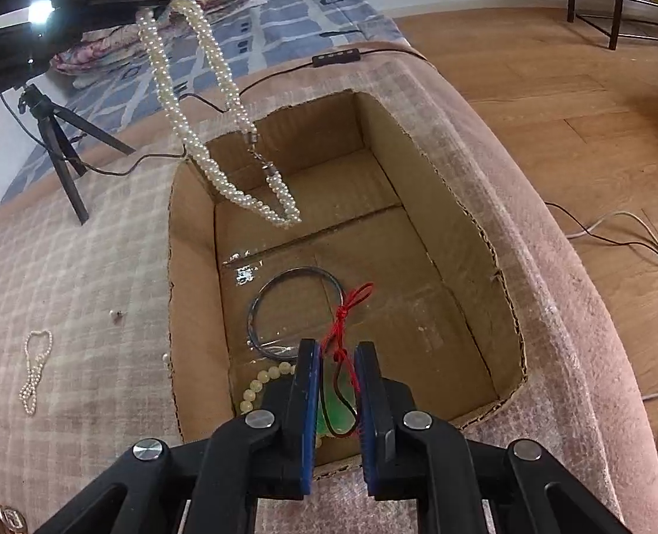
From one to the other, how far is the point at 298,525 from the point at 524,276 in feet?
0.692

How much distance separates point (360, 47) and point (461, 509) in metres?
0.570

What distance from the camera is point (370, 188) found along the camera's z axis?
0.955 ft

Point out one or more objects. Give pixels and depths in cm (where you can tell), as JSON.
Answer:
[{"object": "red cord", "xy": [340, 316]}, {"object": "open cardboard box", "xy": [480, 245], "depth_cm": 18.2}, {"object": "thick pearl necklace", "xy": [215, 128]}, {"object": "dark wire bangle", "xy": [291, 310]}, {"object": "tripod", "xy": [60, 146], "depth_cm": 39.6}, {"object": "thin pearl strand", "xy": [35, 369]}]

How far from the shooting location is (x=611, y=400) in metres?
0.169

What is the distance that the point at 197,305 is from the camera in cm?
23.1

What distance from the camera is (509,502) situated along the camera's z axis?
0.054 m

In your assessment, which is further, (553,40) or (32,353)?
(553,40)

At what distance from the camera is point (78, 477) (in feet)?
0.685

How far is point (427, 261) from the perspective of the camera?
0.805 ft

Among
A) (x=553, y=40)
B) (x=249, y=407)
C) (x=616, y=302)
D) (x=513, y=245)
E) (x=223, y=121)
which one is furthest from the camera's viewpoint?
(x=553, y=40)

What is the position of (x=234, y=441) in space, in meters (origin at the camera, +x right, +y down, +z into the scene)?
(-0.019, 0.036, 0.067)

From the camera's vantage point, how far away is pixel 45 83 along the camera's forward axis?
813 mm

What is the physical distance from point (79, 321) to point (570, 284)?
0.439m

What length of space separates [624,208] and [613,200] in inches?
1.32

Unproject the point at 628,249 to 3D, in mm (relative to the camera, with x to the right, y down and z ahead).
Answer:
(594, -28, 536)

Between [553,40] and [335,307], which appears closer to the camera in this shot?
[335,307]

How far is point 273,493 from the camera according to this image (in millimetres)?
64
